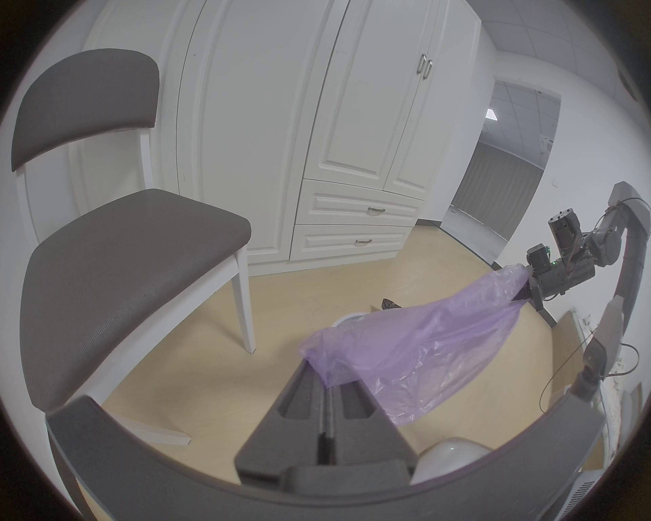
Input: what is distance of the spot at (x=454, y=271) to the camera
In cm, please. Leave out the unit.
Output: 130.1
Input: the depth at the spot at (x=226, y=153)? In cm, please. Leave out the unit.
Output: 41.7
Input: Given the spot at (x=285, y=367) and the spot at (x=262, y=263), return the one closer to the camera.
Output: spot at (x=285, y=367)
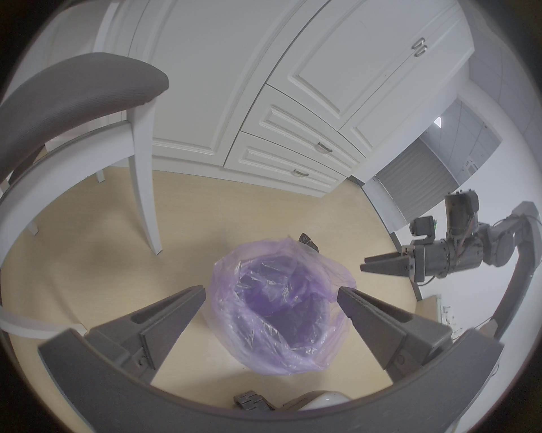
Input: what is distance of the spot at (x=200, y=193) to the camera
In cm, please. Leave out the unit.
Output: 56.3
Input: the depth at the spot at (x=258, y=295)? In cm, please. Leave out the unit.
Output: 25.1
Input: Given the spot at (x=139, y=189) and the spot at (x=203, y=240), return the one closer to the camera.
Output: spot at (x=139, y=189)
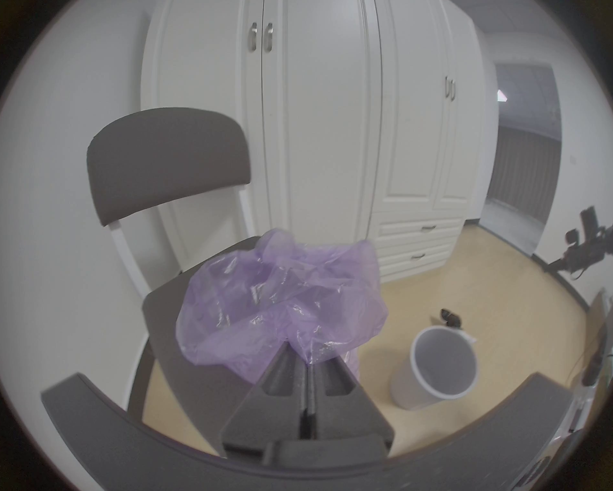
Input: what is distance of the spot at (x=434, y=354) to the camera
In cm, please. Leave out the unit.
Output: 42.6
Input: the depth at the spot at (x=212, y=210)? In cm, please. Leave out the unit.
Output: 50.5
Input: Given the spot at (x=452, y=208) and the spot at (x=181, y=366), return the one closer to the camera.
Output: spot at (x=181, y=366)
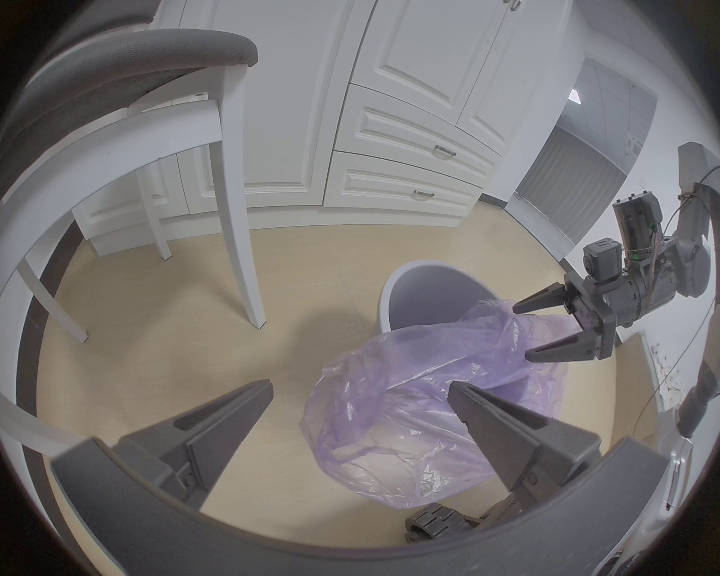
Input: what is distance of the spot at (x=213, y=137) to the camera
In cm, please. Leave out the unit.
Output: 11.5
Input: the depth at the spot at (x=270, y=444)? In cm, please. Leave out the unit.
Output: 25.3
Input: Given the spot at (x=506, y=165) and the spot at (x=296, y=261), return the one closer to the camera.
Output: spot at (x=296, y=261)
